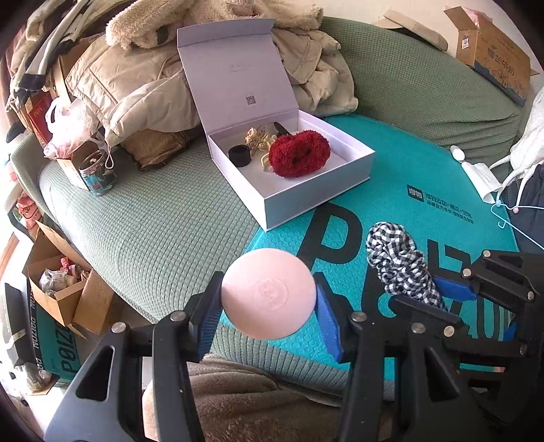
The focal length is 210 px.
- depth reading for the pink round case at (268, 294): 4.1 in
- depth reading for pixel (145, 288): 12.0 in
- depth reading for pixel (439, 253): 12.1 in
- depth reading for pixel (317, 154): 15.6 in
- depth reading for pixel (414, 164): 19.2 in
